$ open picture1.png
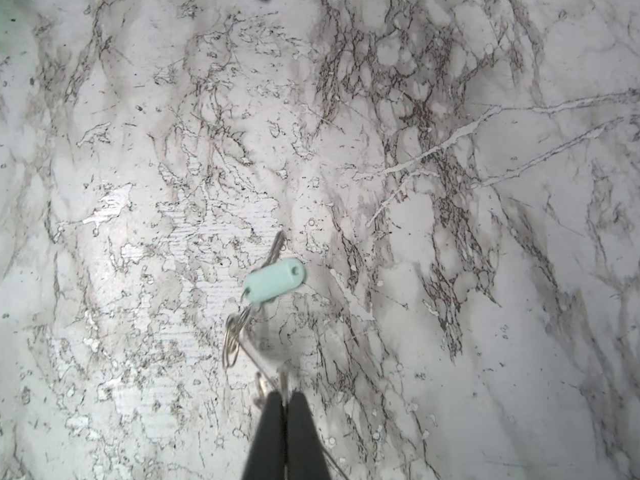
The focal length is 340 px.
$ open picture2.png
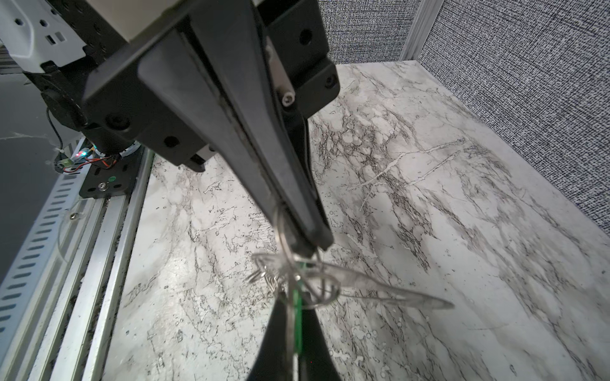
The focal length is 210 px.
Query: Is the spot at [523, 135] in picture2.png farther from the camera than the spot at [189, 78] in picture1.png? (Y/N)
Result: Y
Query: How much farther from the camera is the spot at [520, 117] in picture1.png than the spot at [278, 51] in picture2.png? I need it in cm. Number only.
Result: 22.9
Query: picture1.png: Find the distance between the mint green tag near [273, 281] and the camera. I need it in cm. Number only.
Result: 26.5
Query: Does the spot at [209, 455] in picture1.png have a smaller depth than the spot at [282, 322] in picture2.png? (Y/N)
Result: N
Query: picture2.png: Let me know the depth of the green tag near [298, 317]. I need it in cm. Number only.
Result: 7.6
